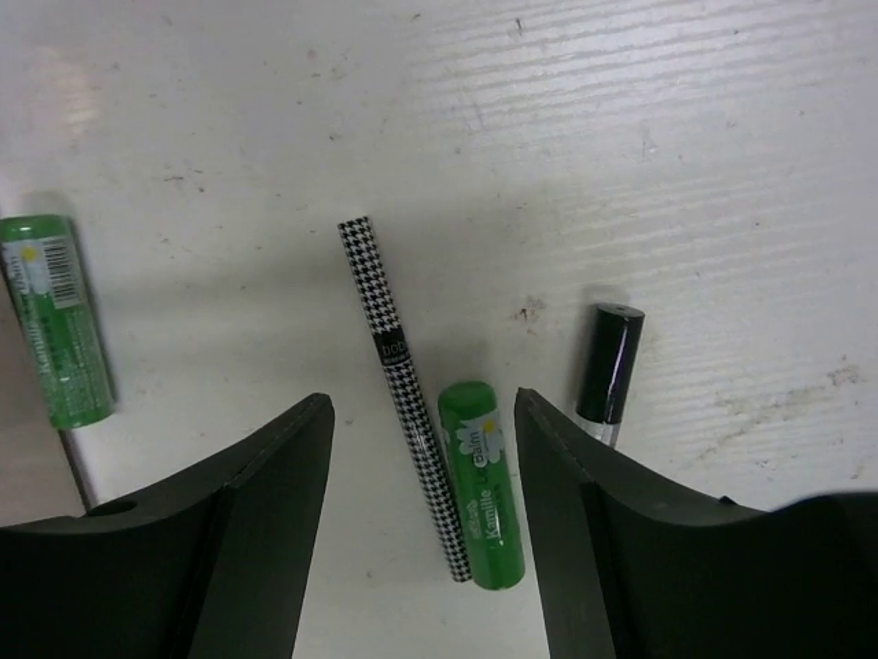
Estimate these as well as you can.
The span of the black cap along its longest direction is 3.5 centimetres.
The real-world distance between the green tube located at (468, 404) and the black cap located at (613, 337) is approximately 4.6 centimetres.
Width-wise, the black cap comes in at 1.4 centimetres.
